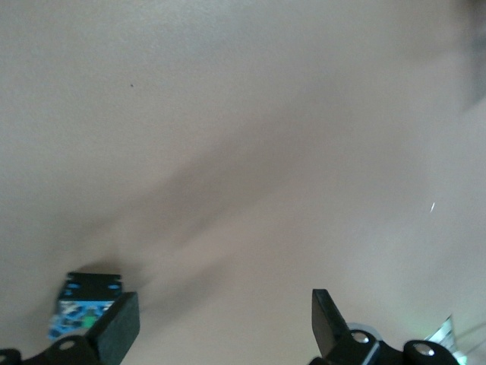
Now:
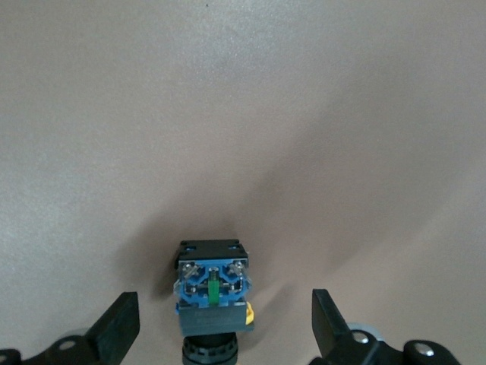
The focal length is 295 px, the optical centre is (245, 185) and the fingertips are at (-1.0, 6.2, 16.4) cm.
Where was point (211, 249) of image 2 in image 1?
[92, 288]
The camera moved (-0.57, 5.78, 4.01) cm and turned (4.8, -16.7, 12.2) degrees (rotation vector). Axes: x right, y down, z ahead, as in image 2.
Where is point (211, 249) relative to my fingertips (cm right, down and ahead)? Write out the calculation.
Same point in image 1: (92, 288)
Lens distortion: small
Corrected for the turn = (92, 288) rotated by (-4.8, 16.7, -12.2) degrees = (211, 326)
Disparity in y = 326 - 249 = 77 px
Pixels from centre = 326 - 185 = 141 px
Depth = (focal length * move down - pixels from centre * move ahead) / disparity = (295 * 5.78 - 141 * 4.01) / 77 = (1705.1 - 565.41) / 77 = 1139.69 / 77 = 14.8 cm
Right of the camera = (x - centre x) * depth / focal length = (211 - 245) * 14.8 / 295 = -1.7 cm
Down from the camera = (y - centre y) * depth / focal length = (249 - 185) * 14.8 / 295 = 3.2 cm
From the fingertips = (right, down, depth) - fingertips = (-1.7, 3.2, 14.8) - (-1.0, 6.2, 16.4) = (-0.7, -3.0, -1.6) cm
Would the fingertips close on that exact spot? no
